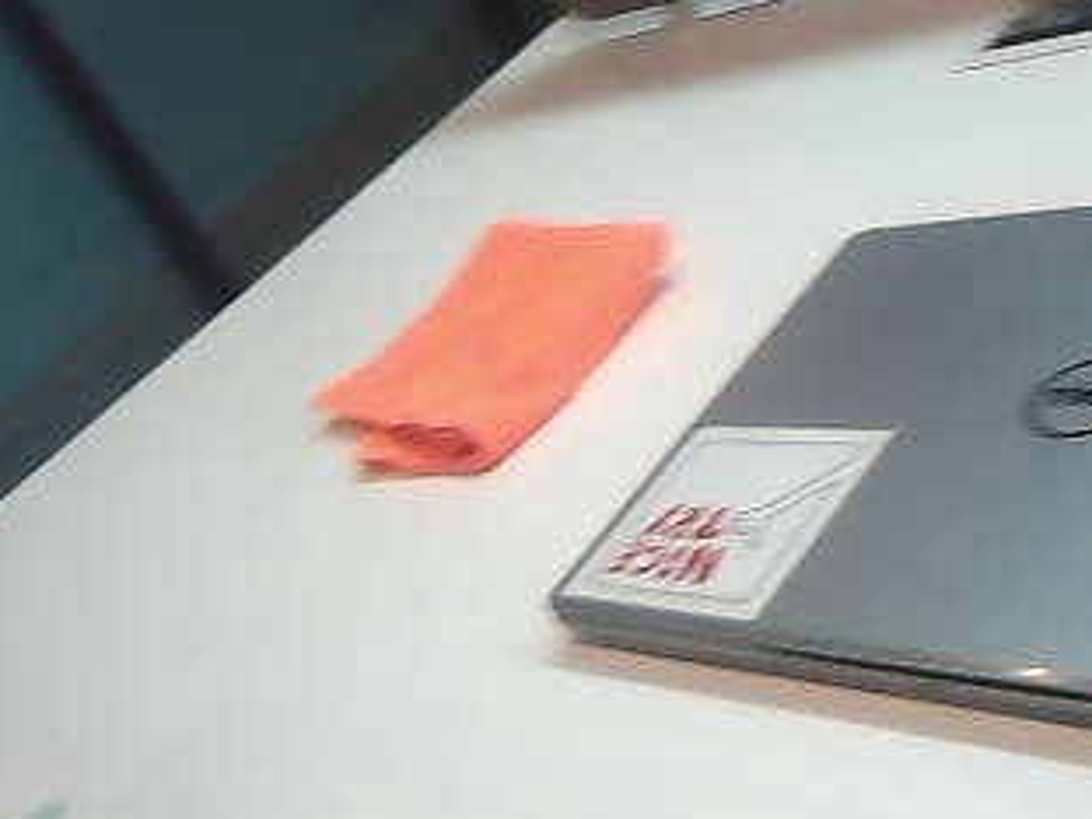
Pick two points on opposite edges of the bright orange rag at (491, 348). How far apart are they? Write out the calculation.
Physical size ≈ 16.8 cm
Endpoints: (375, 463), (617, 226)
Apparent size = √((617 - 375)² + (463 - 226)²) = 339 px
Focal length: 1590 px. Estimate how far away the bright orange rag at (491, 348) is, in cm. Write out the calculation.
Depth = focal length × physical size / apparent size = 1590 × 16.8 / 339 = 78.8 cm
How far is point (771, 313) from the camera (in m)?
0.695
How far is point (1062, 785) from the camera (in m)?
0.405
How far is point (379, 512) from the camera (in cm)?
72.5
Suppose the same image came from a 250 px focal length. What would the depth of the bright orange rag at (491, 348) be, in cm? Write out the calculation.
Depth = focal length × physical size / apparent size = 250 × 16.8 / 339 = 12.4 cm
